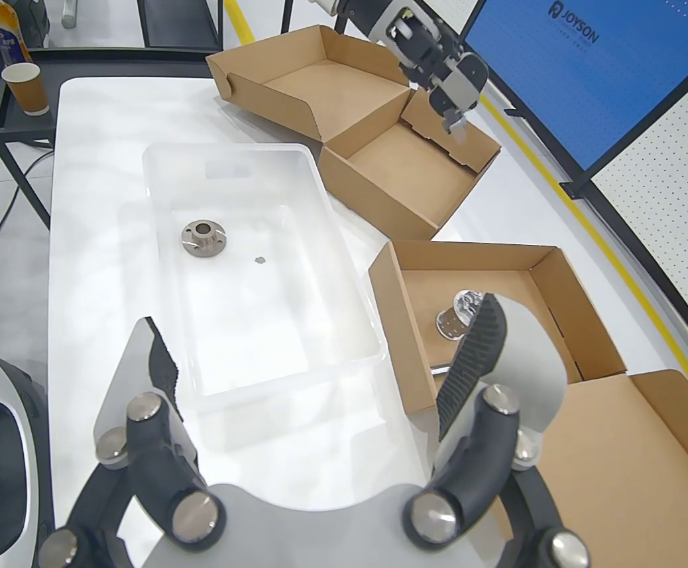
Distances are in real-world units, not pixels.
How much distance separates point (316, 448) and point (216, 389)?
0.118 m

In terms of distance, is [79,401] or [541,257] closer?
[79,401]

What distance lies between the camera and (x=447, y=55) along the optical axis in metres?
0.284

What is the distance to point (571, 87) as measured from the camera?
60.42 inches

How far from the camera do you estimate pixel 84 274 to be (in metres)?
0.331

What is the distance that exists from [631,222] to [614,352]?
1.590 meters

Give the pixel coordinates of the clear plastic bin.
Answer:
[225,149]

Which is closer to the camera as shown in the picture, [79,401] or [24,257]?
[79,401]

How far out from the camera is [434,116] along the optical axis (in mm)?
645

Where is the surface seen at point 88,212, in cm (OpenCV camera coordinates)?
(-31.0, -8.5, 36.4)

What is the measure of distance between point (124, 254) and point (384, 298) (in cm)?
31.6

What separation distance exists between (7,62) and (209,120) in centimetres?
68.5

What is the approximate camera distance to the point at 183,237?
378 mm

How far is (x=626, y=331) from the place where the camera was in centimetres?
124.0

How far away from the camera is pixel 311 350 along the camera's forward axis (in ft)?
1.218

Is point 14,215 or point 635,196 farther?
point 635,196

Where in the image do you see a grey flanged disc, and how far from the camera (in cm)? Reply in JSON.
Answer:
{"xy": [204, 241], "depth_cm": 38.3}

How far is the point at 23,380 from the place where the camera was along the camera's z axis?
1.822 feet

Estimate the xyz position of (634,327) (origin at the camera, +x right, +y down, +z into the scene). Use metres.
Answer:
(1.179, 0.179, 1.269)
